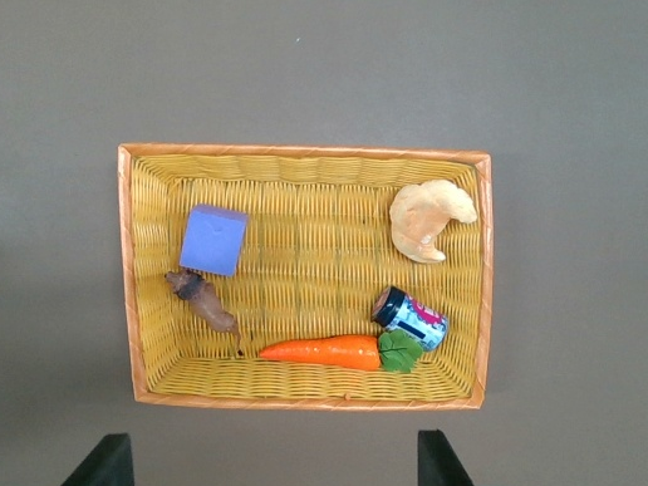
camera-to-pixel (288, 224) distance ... 22.6 in
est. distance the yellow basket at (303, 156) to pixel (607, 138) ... 14.5 in
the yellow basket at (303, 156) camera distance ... 20.1 in
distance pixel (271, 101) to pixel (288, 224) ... 5.7 in
